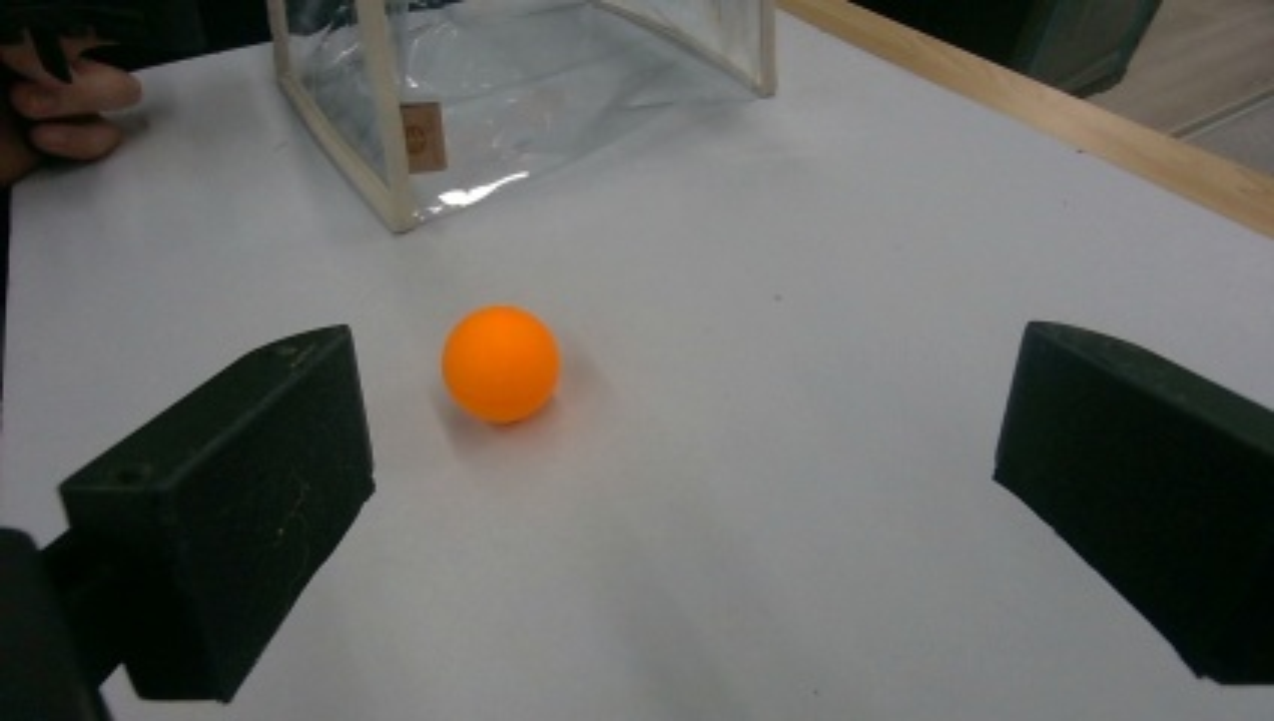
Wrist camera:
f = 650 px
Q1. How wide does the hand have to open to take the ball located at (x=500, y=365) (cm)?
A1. 3.9 centimetres or so.

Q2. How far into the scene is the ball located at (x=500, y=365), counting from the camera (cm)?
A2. 21.2 centimetres or so.

